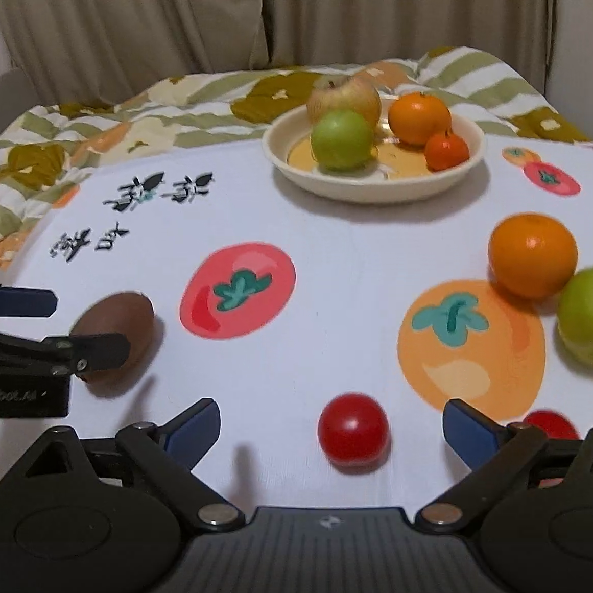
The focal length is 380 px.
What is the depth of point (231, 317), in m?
0.230
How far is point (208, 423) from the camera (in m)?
0.116
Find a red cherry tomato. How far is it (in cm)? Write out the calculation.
Position in the image: (353, 431)
Endpoints: (317, 431), (389, 431)
Size in the image = 389 - 317 = 72 px
Actual size ≈ 3.1 cm
Distance from the camera = focal length × actual size / size in the image = 380 × 3.1 / 72 = 16.4 cm
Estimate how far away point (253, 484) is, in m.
0.162
